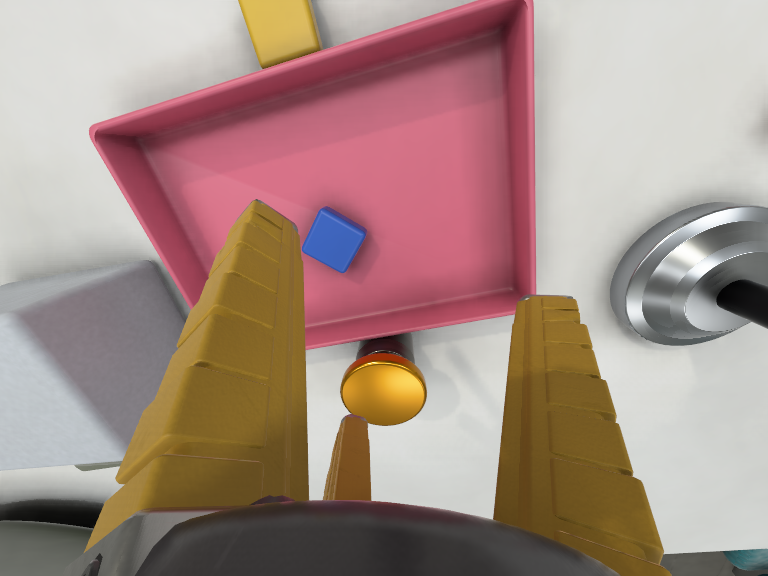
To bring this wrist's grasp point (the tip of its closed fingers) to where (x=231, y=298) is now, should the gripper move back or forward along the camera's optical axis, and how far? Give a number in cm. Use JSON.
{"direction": "back", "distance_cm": 7.4}

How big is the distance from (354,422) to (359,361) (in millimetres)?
106

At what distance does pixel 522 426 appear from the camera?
0.068m

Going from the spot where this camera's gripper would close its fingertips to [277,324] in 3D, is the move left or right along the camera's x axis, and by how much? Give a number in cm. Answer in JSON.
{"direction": "left", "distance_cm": 2.8}

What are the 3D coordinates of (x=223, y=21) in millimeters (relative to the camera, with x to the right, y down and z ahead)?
(-128, -213, 220)

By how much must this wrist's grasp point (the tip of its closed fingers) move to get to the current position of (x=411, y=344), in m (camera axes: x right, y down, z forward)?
(0.029, 0.044, 0.179)

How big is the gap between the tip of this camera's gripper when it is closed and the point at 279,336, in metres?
0.075

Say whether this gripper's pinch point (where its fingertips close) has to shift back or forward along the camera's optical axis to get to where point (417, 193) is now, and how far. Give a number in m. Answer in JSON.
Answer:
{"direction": "forward", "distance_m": 0.130}

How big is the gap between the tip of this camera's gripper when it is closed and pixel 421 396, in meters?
0.154

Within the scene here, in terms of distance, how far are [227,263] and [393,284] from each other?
0.240m

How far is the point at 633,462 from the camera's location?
0.414 metres

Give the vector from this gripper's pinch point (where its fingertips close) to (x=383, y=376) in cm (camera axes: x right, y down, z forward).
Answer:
(-0.3, 6.0, 11.8)

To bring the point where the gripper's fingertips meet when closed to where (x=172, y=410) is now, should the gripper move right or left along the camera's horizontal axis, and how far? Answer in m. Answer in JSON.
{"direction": "left", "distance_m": 0.032}

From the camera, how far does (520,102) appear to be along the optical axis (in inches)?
8.12

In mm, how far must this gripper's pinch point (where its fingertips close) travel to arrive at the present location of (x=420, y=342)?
216

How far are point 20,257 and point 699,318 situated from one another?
2.360 feet

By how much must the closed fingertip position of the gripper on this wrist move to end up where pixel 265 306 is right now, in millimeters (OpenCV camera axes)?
(-31, -16, -68)

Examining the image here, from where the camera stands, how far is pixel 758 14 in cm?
20.5

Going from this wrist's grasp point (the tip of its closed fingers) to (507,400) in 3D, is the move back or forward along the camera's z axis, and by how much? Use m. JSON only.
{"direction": "back", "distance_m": 0.059}

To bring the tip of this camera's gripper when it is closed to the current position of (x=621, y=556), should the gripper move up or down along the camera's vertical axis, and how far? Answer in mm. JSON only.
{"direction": "down", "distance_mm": 22}
